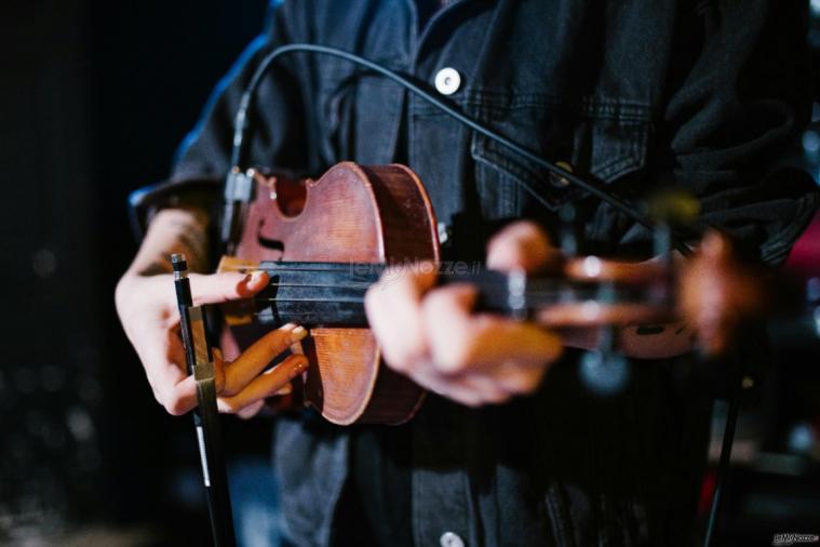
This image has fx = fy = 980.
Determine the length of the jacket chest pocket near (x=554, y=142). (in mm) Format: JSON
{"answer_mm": 168}
